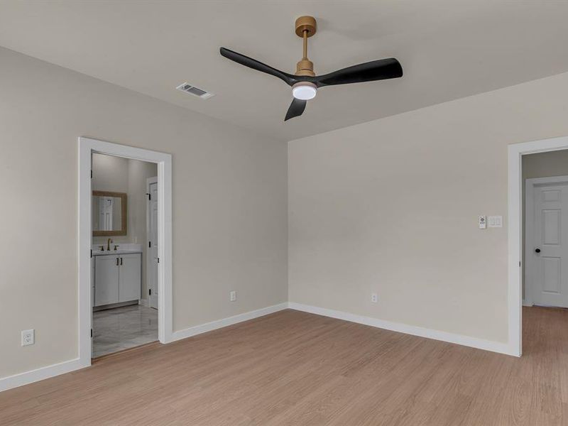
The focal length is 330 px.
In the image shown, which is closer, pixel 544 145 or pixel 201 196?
pixel 544 145

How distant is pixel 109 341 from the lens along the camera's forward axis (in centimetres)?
388

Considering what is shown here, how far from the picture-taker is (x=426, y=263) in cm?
397

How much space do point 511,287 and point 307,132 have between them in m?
3.29

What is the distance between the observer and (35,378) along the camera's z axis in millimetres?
2887

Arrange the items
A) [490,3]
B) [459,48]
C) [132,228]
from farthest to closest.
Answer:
1. [132,228]
2. [459,48]
3. [490,3]

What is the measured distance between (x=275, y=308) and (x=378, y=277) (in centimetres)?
175

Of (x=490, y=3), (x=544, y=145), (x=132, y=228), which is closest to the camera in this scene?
(x=490, y=3)

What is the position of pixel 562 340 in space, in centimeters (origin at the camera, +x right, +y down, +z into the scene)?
(323, 148, 373)

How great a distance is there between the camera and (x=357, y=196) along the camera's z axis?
469cm

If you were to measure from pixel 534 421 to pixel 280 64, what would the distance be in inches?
132

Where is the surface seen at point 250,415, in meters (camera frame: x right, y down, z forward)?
(-0.24, 1.45, 2.37)

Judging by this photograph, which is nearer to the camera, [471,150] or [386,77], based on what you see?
[386,77]

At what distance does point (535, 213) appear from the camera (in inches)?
214

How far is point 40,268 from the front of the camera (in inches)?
116

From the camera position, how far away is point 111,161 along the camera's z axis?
5.86 meters

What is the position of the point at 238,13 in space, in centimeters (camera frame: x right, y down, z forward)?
(-31, -136, 225)

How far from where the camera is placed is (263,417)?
234 cm

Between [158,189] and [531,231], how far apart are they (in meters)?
5.87

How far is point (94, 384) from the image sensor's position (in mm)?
2849

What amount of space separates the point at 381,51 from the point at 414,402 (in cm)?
281

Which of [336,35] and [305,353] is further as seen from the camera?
[305,353]

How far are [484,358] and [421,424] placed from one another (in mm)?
1488
